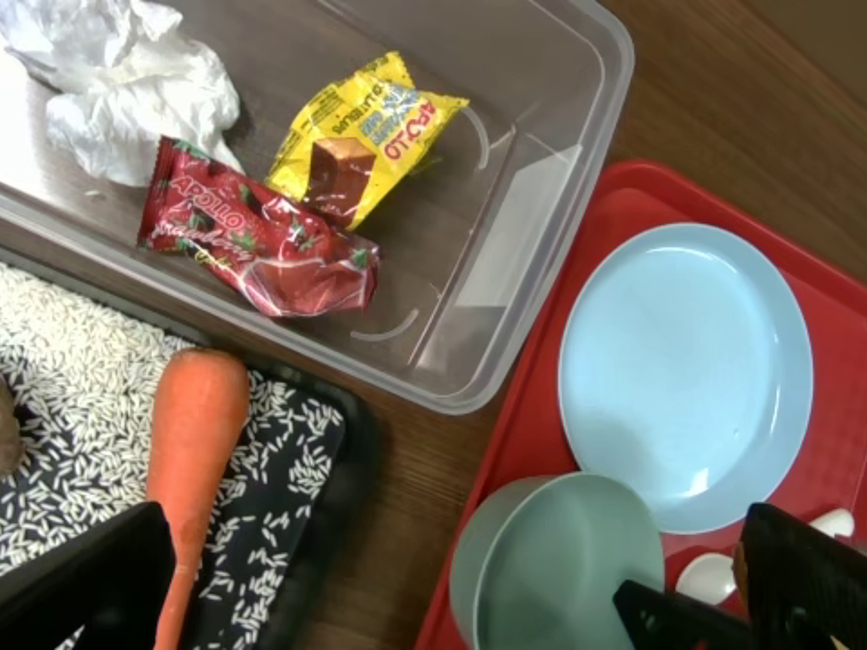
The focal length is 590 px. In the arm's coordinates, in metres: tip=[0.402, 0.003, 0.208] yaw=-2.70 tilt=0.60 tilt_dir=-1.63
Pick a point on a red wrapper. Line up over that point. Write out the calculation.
Red wrapper: pixel (300, 264)
Where the gripper would land: (326, 416)
Error right in the image: about -0.016 m
Error up in the image: about 0.071 m
Image right, in the arm's axes = (cos(yaw), sin(yaw)) = (cos(-2.70), sin(-2.70)) = (-0.904, -0.427)
Image up, in the arm's axes = (-sin(yaw), cos(yaw)) = (0.427, -0.904)
Move = error right * image right + error up * image up = -0.016 * (-0.904, -0.427) + 0.071 * (0.427, -0.904) = (0.045, -0.057) m
Target = tip + move = (0.402, 0.003) + (0.045, -0.057) = (0.447, -0.054) m
Distance to move = sqrt(0.045^2 + (-0.057)^2) = 0.073 m
Lined up to begin with (within 0.02 m)? 0.073 >= 0.02, so no
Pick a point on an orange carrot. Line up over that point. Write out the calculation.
Orange carrot: pixel (203, 385)
Where the gripper would land: (326, 416)
Error right in the image: about -0.055 m
Error up in the image: about 0.017 m
Image right, in the arm's axes = (cos(yaw), sin(yaw)) = (cos(-2.70), sin(-2.70)) = (-0.904, -0.427)
Image up, in the arm's axes = (-sin(yaw), cos(yaw)) = (0.427, -0.904)
Move = error right * image right + error up * image up = -0.055 * (-0.904, -0.427) + 0.017 * (0.427, -0.904) = (0.057, 0.008) m
Target = tip + move = (0.402, 0.003) + (0.057, 0.008) = (0.459, 0.011) m
Distance to move = sqrt(0.057^2 + 0.008^2) = 0.058 m
Lined up to begin with (within 0.02 m)? 0.058 >= 0.02, so no
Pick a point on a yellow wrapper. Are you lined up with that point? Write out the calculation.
Yellow wrapper: pixel (369, 125)
Where the gripper would land: (326, 416)
Error right in the image: about 0.014 m
Error up in the image: about 0.139 m
Image right, in the arm's axes = (cos(yaw), sin(yaw)) = (cos(-2.70), sin(-2.70)) = (-0.904, -0.427)
Image up, in the arm's axes = (-sin(yaw), cos(yaw)) = (0.427, -0.904)
Move = error right * image right + error up * image up = 0.014 * (-0.904, -0.427) + 0.139 * (0.427, -0.904) = (0.047, -0.132) m
Target = tip + move = (0.402, 0.003) + (0.047, -0.132) = (0.449, -0.129) m
Distance to move = sqrt(0.047^2 + (-0.132)^2) = 0.140 m
Lined up (within 0.02 m)? 0.140 >= 0.02, so no
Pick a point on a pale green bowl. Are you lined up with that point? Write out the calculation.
Pale green bowl: pixel (560, 533)
Where the gripper would land: (326, 416)
Error right in the image: about 0.125 m
Error up in the image: about -0.065 m
Image right, in the arm's axes = (cos(yaw), sin(yaw)) = (cos(-2.70), sin(-2.70)) = (-0.904, -0.427)
Image up, in the arm's axes = (-sin(yaw), cos(yaw)) = (0.427, -0.904)
Move = error right * image right + error up * image up = 0.125 * (-0.904, -0.427) + (-0.065) * (0.427, -0.904) = (-0.141, 0.005) m
Target = tip + move = (0.402, 0.003) + (-0.141, 0.005) = (0.261, 0.008) m
Distance to move = sqrt((-0.141)^2 + 0.005^2) = 0.141 m
Lined up (within 0.02 m)? 0.141 >= 0.02, so no
